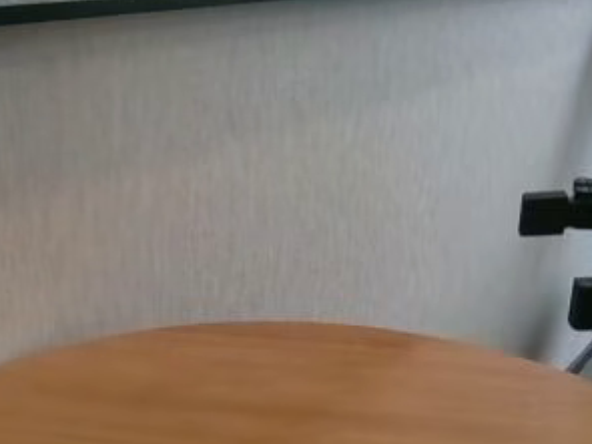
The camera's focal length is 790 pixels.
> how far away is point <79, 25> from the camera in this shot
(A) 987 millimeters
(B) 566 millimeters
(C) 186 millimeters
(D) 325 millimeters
(B)
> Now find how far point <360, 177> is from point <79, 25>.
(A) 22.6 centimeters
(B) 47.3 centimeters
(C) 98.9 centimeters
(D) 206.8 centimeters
(B)
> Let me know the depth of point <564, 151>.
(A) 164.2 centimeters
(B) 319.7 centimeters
(A)
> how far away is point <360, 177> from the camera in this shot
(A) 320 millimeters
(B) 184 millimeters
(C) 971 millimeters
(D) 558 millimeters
(C)
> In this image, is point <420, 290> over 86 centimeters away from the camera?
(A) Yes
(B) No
(A)
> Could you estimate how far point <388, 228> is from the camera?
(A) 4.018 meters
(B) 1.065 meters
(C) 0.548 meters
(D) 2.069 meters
(B)
